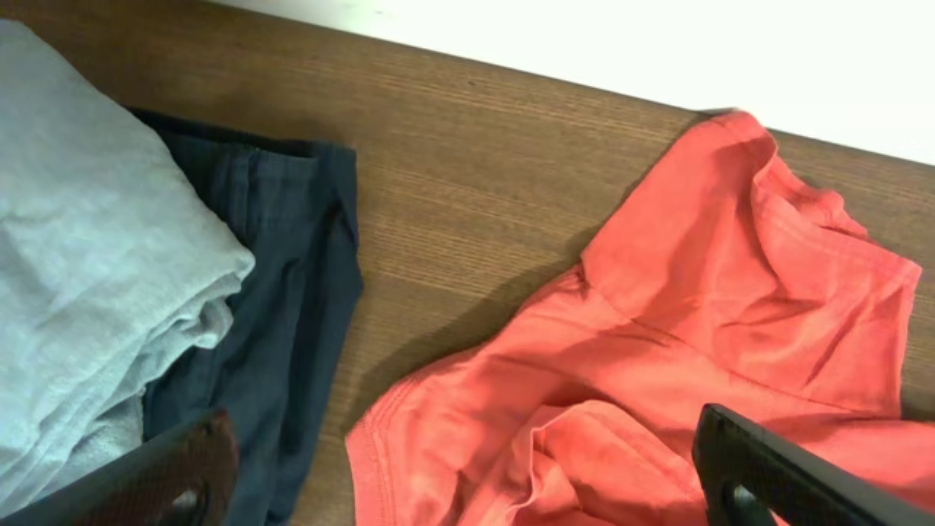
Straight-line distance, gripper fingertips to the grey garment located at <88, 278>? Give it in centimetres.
approximately 18.5 centimeters
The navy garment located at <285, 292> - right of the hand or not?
nope
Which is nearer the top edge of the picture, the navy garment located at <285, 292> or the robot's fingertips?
the navy garment located at <285, 292>
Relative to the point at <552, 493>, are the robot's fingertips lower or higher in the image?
higher
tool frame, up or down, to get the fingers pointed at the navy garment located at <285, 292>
down
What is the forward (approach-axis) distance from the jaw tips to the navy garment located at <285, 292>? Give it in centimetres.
approximately 14.9 centimeters
